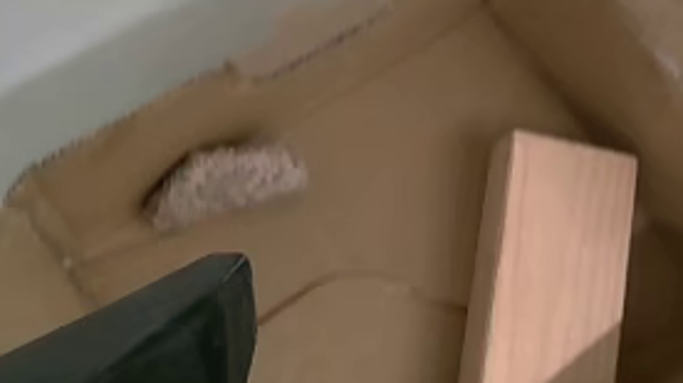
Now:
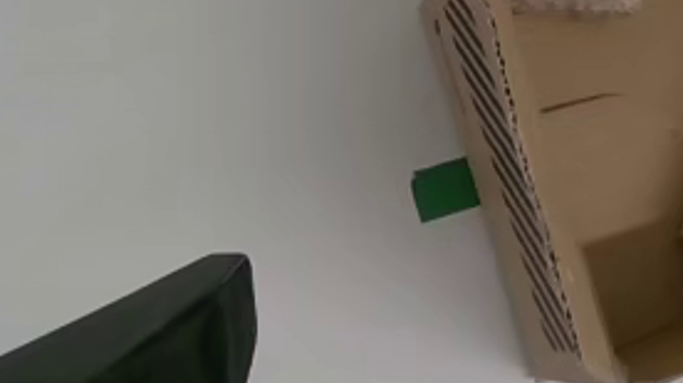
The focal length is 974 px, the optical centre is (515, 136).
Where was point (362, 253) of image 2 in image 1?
out of view
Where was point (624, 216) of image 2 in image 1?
out of view
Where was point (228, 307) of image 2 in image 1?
on the gripper
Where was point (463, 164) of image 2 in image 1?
out of view
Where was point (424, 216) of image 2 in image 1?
out of view
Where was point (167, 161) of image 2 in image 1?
out of view
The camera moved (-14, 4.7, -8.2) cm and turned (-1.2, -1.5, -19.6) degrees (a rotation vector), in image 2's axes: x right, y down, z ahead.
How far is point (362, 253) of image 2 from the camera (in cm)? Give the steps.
In image 1: out of view, so can't triangulate
Depth ≈ 46.7 cm
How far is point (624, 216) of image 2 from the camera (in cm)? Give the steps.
In image 1: out of view, so can't triangulate
Depth ≈ 50.7 cm
